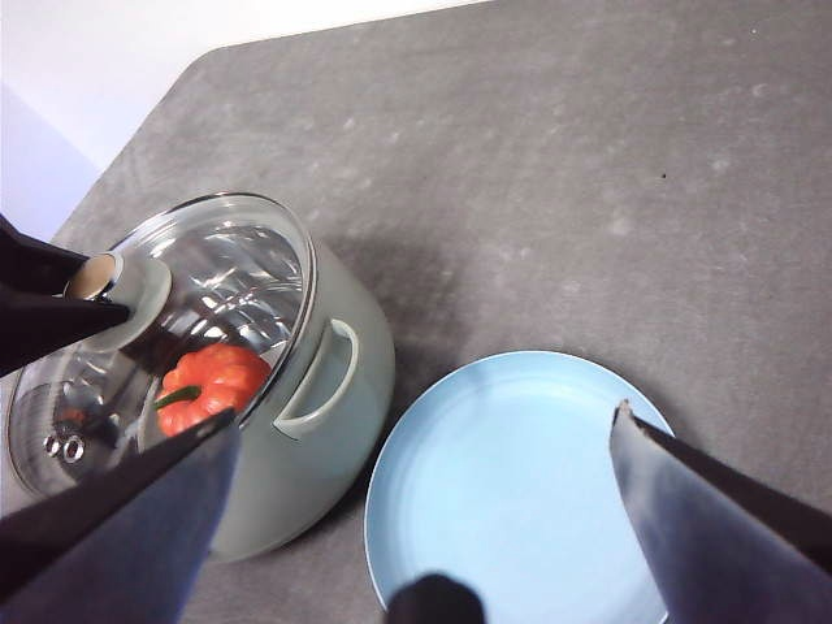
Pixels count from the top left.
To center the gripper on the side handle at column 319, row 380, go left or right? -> left
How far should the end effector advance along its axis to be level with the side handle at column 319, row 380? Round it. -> about 19 cm
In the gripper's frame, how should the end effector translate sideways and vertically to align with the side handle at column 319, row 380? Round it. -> 6 cm left and 9 cm down
